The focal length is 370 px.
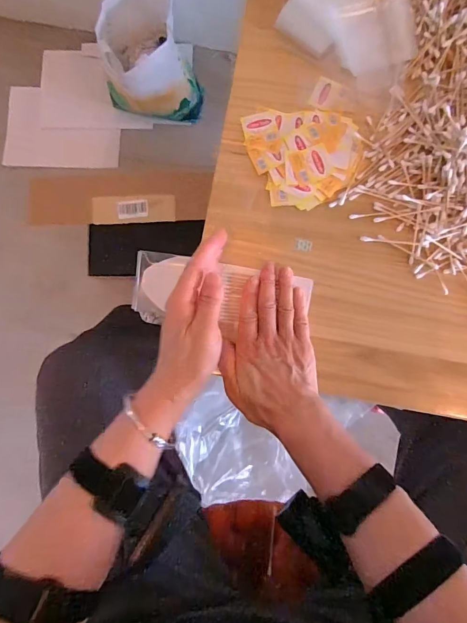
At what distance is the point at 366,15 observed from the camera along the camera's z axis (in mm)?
402

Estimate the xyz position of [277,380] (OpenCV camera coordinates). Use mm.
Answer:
(45, 68, 374)

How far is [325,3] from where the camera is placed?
1.312 feet

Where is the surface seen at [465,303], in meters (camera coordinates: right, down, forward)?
(0.270, -0.010, 0.418)

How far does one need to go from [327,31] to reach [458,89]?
0.552 ft

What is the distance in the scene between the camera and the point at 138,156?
1108mm

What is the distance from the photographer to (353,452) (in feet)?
1.110

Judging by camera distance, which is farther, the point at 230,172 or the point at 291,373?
the point at 230,172

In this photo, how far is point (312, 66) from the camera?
0.424 m

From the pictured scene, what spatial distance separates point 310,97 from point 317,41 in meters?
0.063

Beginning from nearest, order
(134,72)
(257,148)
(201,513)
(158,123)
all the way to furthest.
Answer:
1. (257,148)
2. (201,513)
3. (134,72)
4. (158,123)

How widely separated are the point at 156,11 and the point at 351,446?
110.2 centimetres

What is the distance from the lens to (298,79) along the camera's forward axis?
429 millimetres

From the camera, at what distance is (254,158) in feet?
1.390

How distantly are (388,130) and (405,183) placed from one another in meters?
0.072

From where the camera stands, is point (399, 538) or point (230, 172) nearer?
point (399, 538)

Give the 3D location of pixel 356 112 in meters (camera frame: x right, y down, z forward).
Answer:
(0.150, -0.241, 0.420)

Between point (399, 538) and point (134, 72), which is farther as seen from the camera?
point (134, 72)

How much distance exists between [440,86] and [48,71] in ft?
4.298

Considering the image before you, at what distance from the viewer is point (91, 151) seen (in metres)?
1.108

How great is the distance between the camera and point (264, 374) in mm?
378

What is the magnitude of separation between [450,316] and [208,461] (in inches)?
22.73

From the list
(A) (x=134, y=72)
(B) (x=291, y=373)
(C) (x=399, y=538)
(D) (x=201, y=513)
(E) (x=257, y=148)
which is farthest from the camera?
(A) (x=134, y=72)
